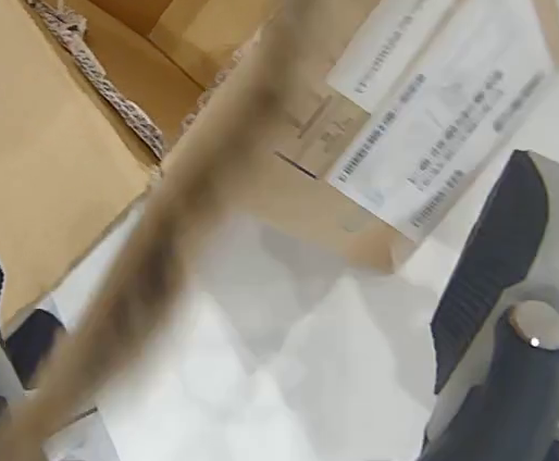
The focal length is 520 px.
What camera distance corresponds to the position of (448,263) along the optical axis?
0.854ft

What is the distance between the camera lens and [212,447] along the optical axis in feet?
1.045

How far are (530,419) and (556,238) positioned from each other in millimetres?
28

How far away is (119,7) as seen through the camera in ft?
1.202

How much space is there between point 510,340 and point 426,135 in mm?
129

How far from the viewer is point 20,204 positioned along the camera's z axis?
163 mm

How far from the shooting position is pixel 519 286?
85 mm

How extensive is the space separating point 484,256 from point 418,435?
7.23 inches

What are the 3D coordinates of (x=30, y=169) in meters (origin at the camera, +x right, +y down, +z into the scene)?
(-0.081, -0.017, 0.165)

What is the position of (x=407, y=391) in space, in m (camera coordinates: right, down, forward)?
(0.057, 0.075, 0.261)

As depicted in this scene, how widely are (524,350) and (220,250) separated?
0.276 metres

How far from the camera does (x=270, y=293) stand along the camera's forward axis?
0.316 meters

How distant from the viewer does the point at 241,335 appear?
321 mm

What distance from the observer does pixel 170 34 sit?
1.282 ft

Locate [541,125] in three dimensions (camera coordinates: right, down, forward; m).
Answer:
(0.120, -0.045, 0.244)

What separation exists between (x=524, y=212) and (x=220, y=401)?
0.862ft

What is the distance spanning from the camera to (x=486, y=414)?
0.074 m
